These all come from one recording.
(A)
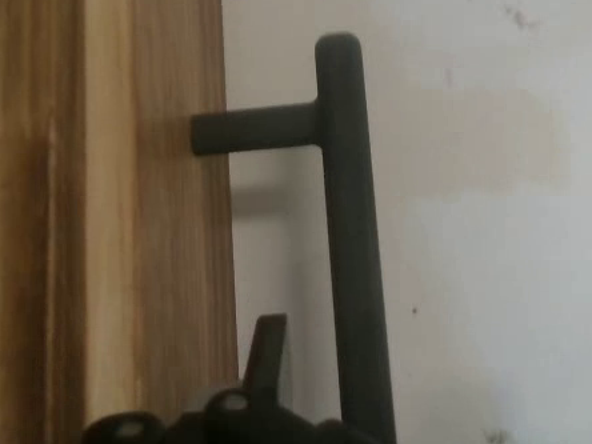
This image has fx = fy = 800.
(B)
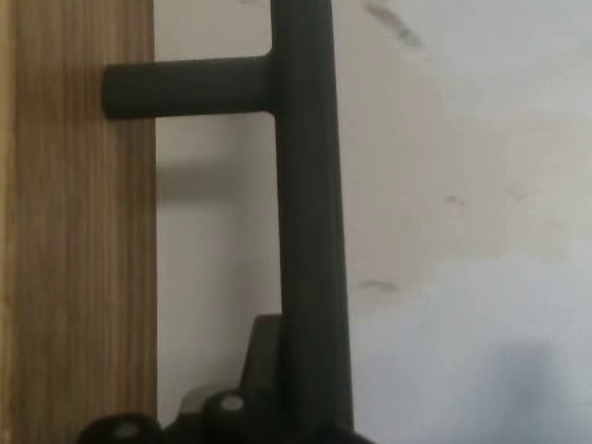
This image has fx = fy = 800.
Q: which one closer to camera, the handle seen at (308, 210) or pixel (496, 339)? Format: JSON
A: {"answer": "handle seen at (308, 210)"}
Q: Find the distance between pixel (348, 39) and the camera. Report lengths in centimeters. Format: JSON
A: {"answer_cm": 26.0}
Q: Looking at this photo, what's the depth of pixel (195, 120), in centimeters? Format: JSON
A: {"answer_cm": 26.0}
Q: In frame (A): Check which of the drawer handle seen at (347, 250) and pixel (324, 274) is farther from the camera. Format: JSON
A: {"answer": "pixel (324, 274)"}
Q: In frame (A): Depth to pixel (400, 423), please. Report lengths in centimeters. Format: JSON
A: {"answer_cm": 28.8}
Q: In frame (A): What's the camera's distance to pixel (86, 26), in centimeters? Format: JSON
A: {"answer_cm": 19.0}
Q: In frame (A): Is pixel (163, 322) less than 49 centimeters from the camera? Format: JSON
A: {"answer": true}
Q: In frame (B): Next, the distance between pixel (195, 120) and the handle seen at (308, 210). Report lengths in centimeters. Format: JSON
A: {"answer_cm": 10.4}
